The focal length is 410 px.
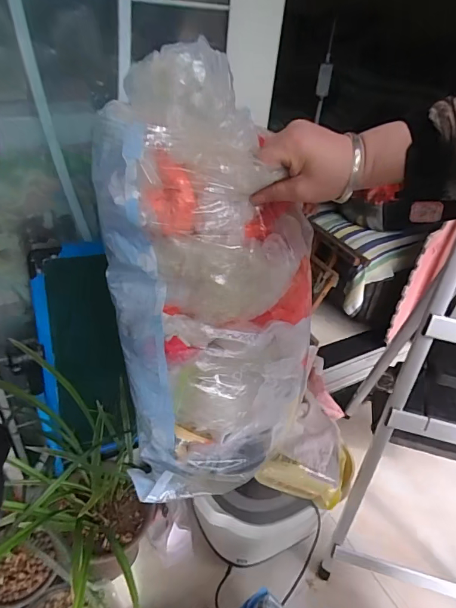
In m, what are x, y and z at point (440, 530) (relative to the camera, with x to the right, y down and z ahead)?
(0.563, 0.600, 1.071)

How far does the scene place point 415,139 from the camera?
14.20 inches

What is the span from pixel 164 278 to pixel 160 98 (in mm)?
170

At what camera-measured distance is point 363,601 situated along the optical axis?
93.3cm

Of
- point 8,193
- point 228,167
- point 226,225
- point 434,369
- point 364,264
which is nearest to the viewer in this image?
point 228,167

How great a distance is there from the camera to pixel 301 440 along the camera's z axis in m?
0.836

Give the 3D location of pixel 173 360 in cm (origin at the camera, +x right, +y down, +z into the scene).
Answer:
(-6.2, 6.3, 45.4)

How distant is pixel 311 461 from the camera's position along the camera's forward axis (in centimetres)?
81.7

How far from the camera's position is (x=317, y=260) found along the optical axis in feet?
4.870

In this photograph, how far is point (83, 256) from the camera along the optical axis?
2.142 feet

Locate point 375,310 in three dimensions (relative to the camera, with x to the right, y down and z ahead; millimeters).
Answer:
(594, 27, 1656)

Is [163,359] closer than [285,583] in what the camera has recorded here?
Yes

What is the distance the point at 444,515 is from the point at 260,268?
1.057 m

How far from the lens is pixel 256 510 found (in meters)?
0.796

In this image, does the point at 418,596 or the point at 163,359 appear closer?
the point at 163,359

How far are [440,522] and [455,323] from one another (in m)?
0.736

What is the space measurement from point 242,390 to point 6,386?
0.428m

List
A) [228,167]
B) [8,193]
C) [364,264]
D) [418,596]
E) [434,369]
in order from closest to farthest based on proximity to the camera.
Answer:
[228,167] → [8,193] → [434,369] → [418,596] → [364,264]

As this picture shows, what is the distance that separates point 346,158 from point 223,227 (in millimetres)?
131

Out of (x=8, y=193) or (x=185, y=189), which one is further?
(x=8, y=193)

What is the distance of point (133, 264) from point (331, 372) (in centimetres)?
122.5

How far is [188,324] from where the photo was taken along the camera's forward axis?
440 millimetres

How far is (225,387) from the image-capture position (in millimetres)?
462
